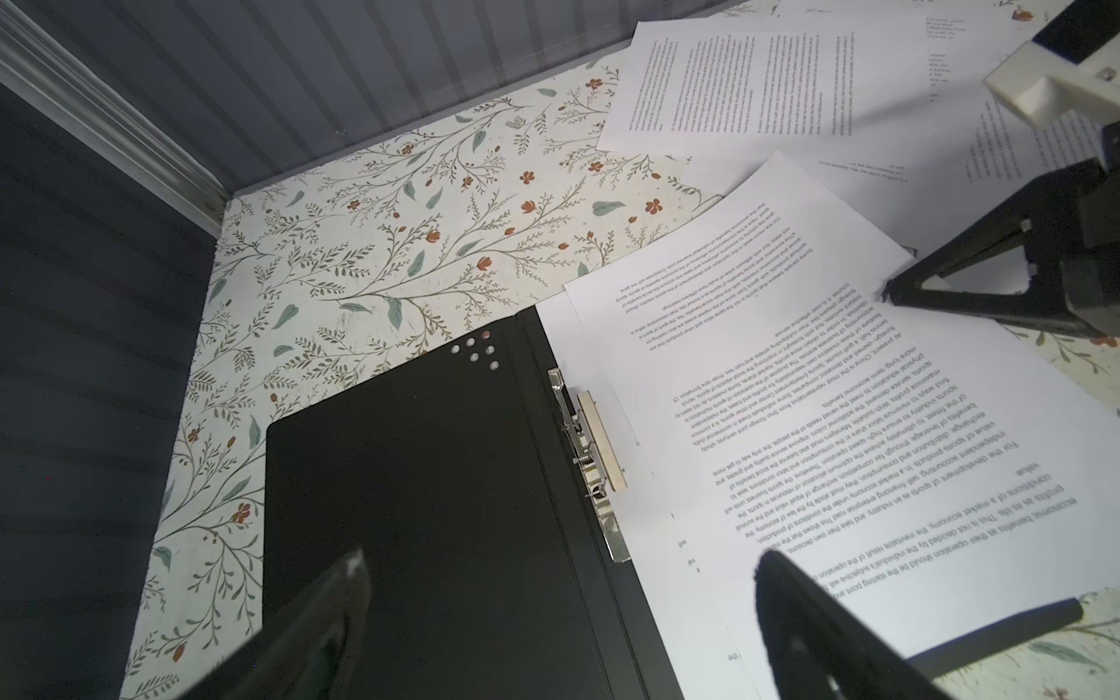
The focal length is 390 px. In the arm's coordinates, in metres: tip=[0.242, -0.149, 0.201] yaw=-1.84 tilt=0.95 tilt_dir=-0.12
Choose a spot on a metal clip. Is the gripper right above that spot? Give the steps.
Metal clip: pixel (591, 449)
Going straight down, the gripper lands at: (615, 569)
Error right in the image ≈ -0.012 m
Error up in the image ≈ 0.072 m
Image right, in the arm's axes = (cos(yaw), sin(yaw)) = (cos(-1.84), sin(-1.84)) = (-0.266, -0.964)
Image up, in the arm's axes = (-sin(yaw), cos(yaw)) = (0.964, -0.266)
Move = error right * image right + error up * image up = -0.012 * (-0.266, -0.964) + 0.072 * (0.964, -0.266) = (0.073, -0.008) m
Target = tip + move = (0.242, -0.149) + (0.073, -0.008) = (0.315, -0.157) m
Distance to move = sqrt(0.073^2 + (-0.008)^2) = 0.073 m
Lined up (within 0.02 m)? 0.073 >= 0.02, so no
